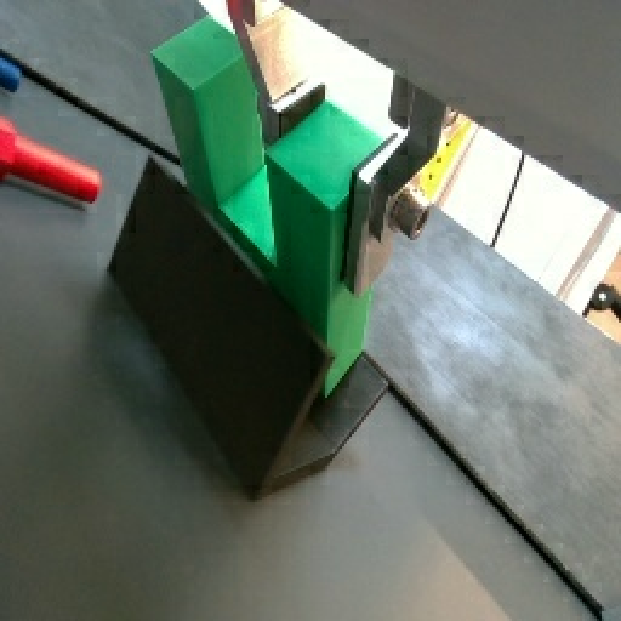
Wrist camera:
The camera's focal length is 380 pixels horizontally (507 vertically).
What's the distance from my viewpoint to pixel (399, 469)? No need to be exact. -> about 23 cm
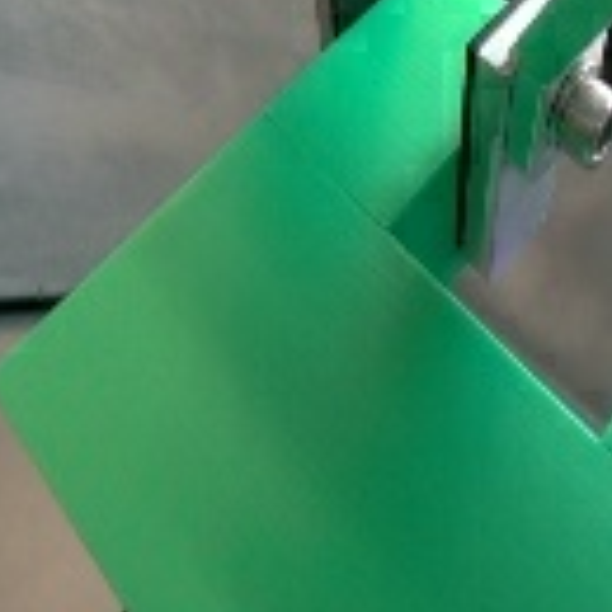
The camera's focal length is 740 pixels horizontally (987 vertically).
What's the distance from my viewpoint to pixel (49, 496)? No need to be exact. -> about 26 cm
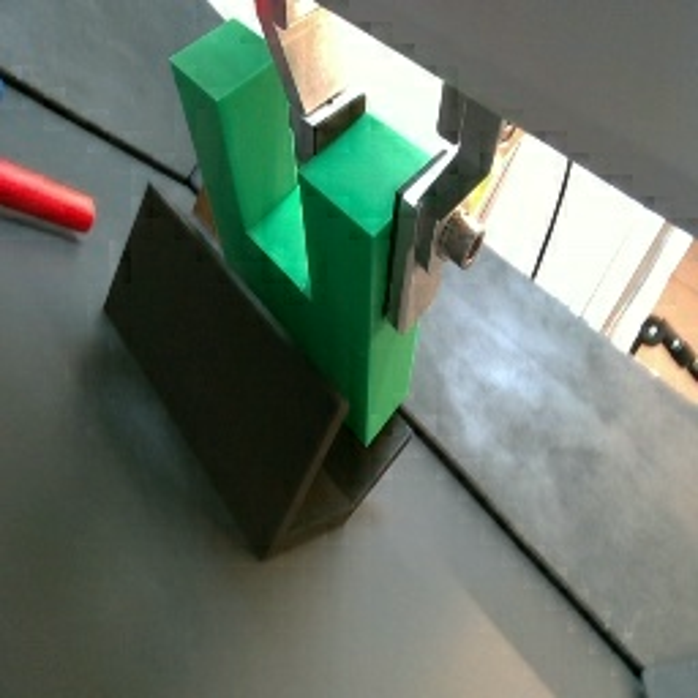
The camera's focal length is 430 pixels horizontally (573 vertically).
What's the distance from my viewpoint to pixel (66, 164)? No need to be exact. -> about 30 cm
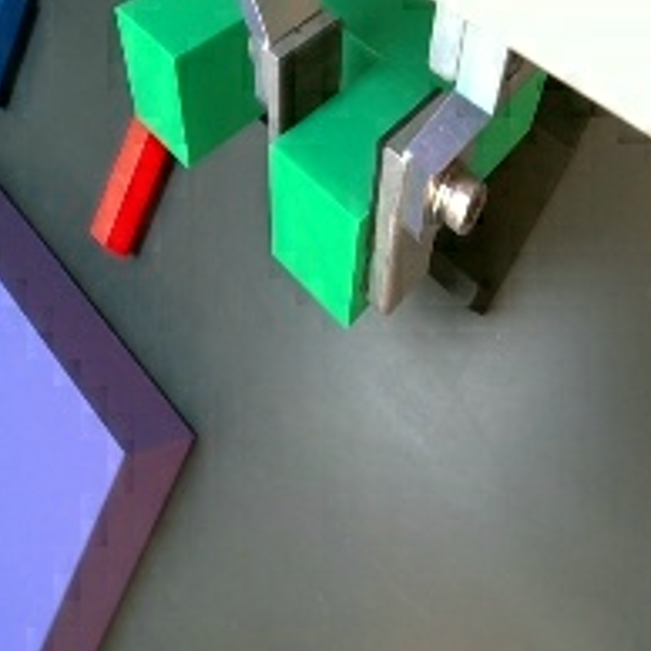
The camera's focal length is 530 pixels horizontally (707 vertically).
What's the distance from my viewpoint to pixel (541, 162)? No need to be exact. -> about 20 cm
